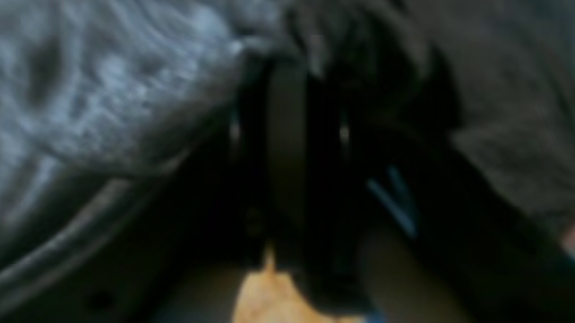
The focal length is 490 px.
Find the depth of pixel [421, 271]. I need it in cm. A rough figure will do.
7 cm

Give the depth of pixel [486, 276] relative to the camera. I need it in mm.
62 mm

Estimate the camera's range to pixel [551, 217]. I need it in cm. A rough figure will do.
12 cm

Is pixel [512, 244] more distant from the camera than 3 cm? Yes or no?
yes

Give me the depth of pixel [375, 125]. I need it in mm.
92 mm

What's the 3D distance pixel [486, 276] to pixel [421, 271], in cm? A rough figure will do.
1 cm

